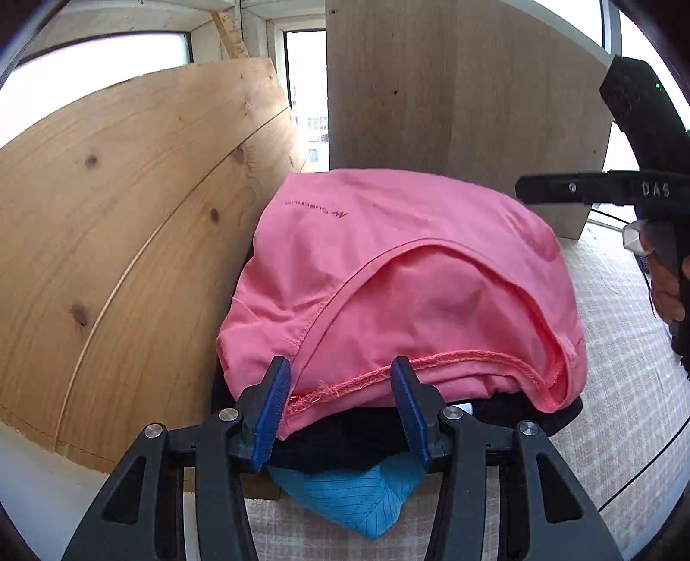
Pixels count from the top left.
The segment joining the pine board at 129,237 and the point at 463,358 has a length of 18.7cm.
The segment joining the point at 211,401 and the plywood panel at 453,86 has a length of 44.3cm.
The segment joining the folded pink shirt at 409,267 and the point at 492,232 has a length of 8.5cm.
